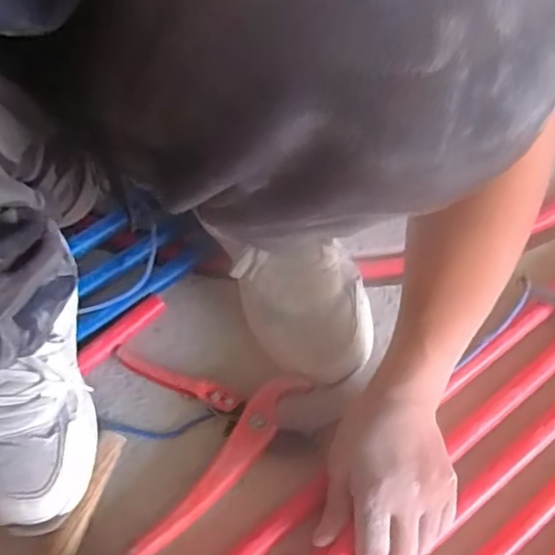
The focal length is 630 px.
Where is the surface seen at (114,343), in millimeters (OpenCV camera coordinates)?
(-150, 65, 591)

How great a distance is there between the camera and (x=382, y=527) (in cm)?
43.6

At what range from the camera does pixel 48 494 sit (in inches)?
18.76

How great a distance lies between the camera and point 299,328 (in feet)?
1.78

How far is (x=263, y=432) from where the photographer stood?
0.53 metres

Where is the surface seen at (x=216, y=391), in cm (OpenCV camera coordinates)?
(-5.3, 10.4, 55.4)

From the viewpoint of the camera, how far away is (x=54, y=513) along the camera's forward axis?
481 millimetres

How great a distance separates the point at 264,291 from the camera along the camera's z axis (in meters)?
0.56

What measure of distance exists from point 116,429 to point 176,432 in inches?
2.03

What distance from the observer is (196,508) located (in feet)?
1.61

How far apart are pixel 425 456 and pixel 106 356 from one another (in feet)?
0.99

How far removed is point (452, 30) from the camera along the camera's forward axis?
0.500 feet

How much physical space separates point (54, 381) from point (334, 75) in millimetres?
402

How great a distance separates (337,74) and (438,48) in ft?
0.08

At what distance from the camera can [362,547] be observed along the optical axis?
439mm

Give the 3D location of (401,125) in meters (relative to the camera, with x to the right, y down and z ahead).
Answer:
(0.033, -0.039, 0.171)

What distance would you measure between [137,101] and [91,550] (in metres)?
0.40

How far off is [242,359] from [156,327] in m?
0.09
